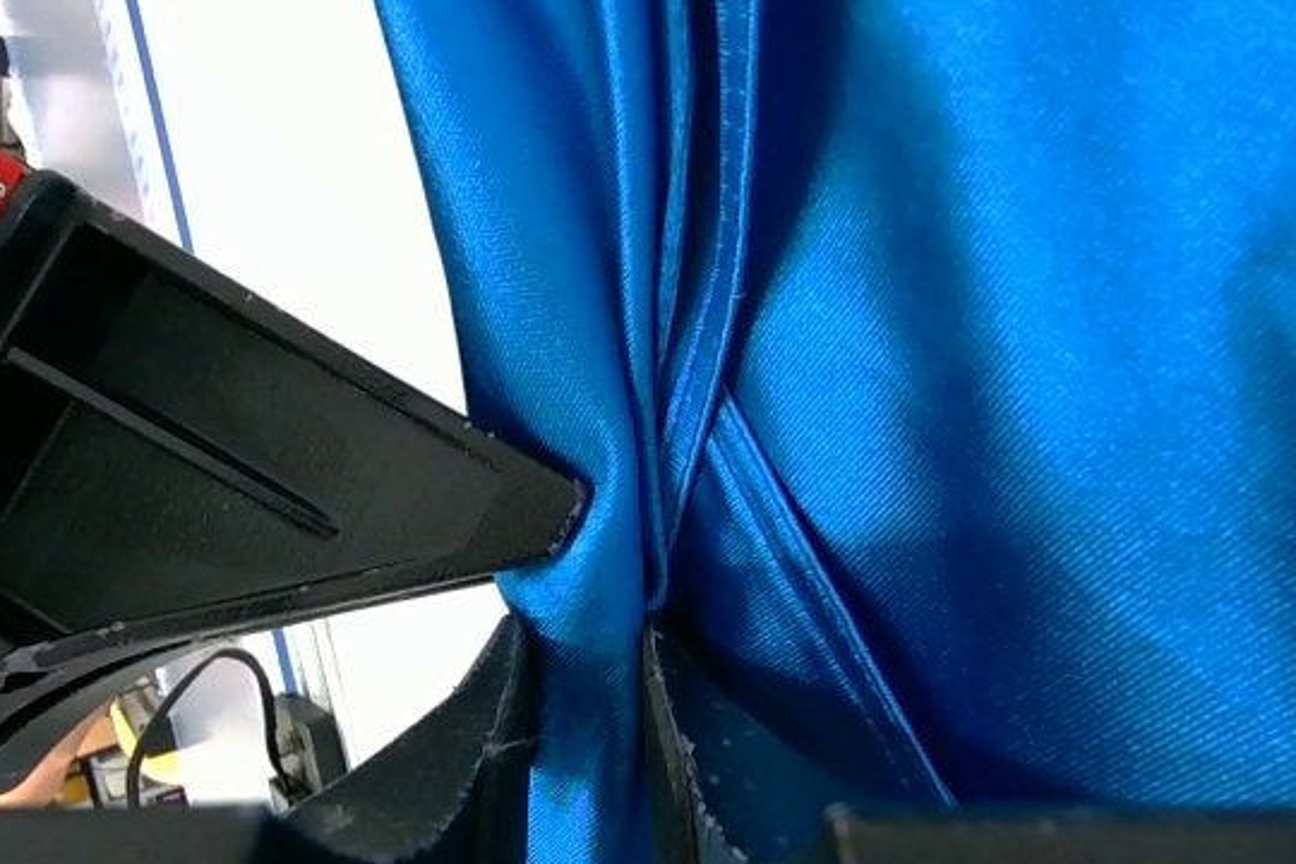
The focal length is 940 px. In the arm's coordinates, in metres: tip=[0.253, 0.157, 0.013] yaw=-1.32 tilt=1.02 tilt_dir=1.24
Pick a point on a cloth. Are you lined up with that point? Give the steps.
Cloth: at (922, 279)
Spot straight below the gripper: (588, 646)
Error right in the image ≈ 0.043 m
Error up in the image ≈ 0.060 m
Image right, in the arm's axes = (cos(yaw), sin(yaw)) = (cos(-1.32), sin(-1.32)) = (0.248, -0.969)
Image up, in the arm's axes = (-sin(yaw), cos(yaw)) = (0.969, 0.248)
Move = error right × image right + error up × image up = 0.043 × (0.248, -0.969) + 0.060 × (0.969, 0.248) = (0.069, -0.027) m
Goal = tip + move = (0.253, 0.157) + (0.069, -0.027) = (0.322, 0.130) m
Distance to move = √(0.069² + (-0.027)²) = 0.074 m
Lined up (within 0.02 m)? 0.074 ≥ 0.02, so no
